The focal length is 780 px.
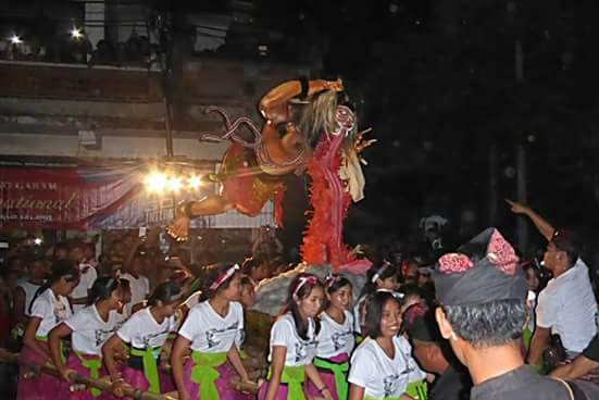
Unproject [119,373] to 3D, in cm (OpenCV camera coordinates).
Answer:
(-156, 150, 671)

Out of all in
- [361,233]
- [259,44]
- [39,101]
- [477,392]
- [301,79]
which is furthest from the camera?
[361,233]

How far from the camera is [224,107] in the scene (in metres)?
15.8

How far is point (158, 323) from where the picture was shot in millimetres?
6830

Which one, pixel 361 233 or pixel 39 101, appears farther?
pixel 361 233

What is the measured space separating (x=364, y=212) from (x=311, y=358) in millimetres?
14607

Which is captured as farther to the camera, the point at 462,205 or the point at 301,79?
the point at 462,205

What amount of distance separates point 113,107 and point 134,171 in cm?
206

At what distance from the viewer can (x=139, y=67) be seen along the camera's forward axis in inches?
588

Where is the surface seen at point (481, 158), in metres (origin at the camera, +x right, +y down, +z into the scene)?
(3.99, -0.92, 17.02)

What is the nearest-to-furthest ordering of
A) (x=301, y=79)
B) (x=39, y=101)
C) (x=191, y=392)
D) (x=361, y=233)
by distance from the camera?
(x=191, y=392)
(x=301, y=79)
(x=39, y=101)
(x=361, y=233)

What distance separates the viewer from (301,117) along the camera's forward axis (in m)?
10.5

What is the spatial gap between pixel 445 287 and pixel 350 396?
2332 millimetres

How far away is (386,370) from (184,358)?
6.79ft

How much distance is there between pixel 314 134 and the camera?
10.4 meters

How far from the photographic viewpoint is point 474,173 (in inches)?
697

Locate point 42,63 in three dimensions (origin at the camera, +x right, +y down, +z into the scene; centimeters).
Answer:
(-476, -253, 1444)

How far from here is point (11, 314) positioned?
35.4 ft

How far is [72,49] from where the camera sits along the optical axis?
15.4 meters

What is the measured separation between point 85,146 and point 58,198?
2398 mm

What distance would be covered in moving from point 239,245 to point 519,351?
46.4 ft

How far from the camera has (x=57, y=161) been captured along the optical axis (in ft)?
47.0

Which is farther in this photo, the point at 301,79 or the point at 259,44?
the point at 259,44
